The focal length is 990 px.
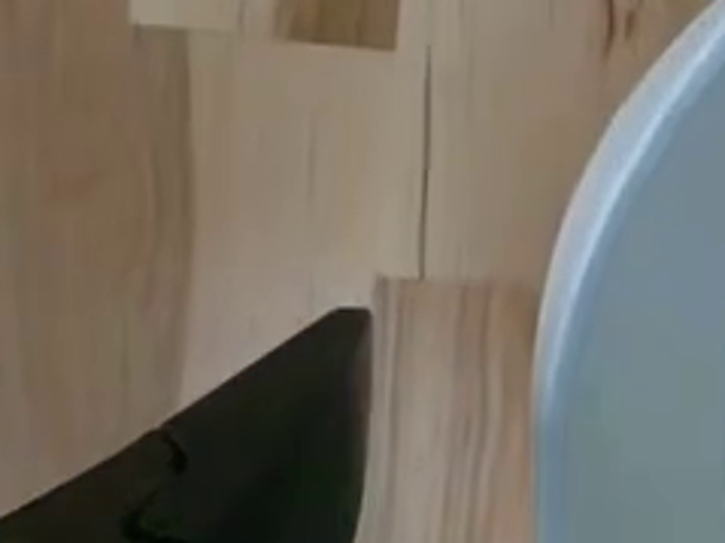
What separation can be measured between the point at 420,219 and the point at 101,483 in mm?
109

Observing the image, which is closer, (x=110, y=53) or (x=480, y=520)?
(x=110, y=53)

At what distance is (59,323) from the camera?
17.5 centimetres

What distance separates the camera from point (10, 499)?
182mm

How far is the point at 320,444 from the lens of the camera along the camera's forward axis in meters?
0.084

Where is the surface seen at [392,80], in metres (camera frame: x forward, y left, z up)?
(0.168, -0.005, 0.033)

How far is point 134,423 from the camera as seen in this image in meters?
0.180

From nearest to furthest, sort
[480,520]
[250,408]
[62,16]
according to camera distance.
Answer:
[250,408] → [62,16] → [480,520]

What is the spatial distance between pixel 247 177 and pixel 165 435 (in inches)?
3.79

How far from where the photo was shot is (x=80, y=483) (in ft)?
0.233

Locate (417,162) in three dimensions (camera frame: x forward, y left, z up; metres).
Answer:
(0.171, -0.010, 0.019)

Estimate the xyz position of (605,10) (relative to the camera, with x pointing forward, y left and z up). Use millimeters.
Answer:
(166, -43, 46)

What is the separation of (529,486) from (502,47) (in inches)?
3.25

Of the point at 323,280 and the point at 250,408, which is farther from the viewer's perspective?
the point at 323,280

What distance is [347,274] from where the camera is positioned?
17.5 centimetres

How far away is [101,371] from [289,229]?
4.0cm

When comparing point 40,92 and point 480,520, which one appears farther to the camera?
point 480,520

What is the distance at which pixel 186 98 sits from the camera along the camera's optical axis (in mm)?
167

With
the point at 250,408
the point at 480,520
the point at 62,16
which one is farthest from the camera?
the point at 480,520

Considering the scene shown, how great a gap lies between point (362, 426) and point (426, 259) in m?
0.077

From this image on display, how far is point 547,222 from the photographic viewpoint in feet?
0.574

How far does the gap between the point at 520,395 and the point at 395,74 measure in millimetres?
64

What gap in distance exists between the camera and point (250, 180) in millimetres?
171
